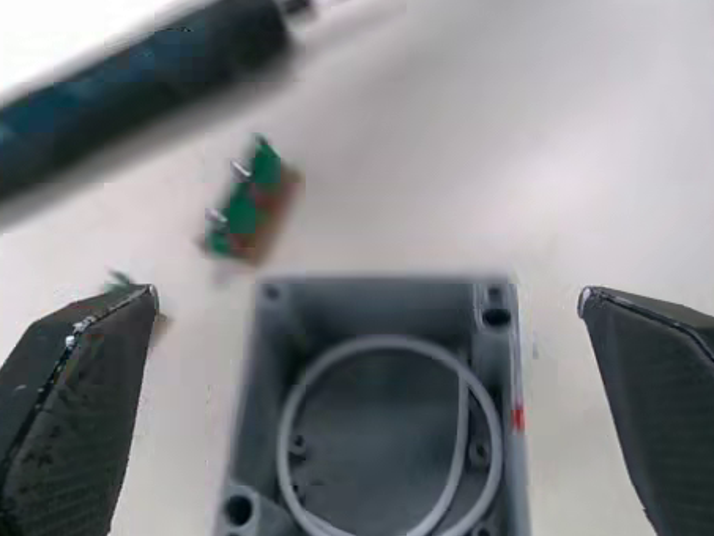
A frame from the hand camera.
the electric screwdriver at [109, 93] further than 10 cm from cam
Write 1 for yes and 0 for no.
1
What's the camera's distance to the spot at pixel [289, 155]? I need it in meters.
about 0.240 m
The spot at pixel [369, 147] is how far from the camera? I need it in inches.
about 9.3 in
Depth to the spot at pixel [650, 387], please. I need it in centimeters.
about 8.6 cm
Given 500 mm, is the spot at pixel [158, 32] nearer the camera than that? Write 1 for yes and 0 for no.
1
